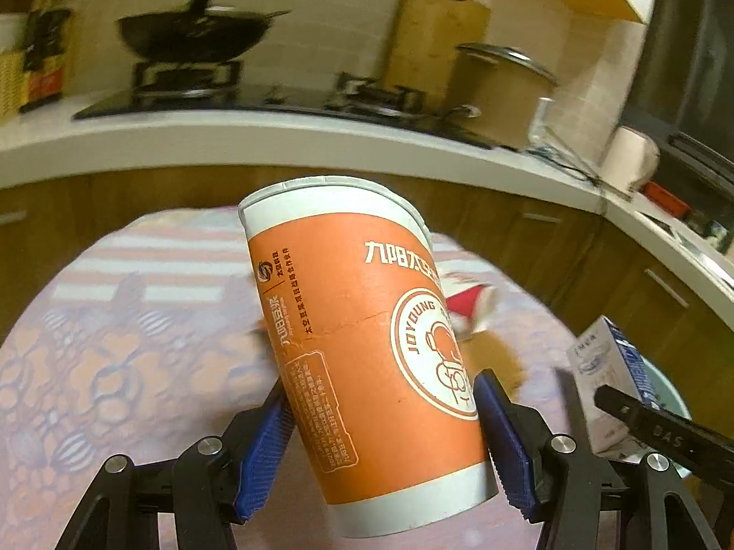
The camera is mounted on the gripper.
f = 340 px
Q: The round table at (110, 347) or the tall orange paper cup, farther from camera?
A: The round table.
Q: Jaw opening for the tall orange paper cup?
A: ~2.1 inches.
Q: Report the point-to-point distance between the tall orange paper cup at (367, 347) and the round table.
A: ~8.7 inches.
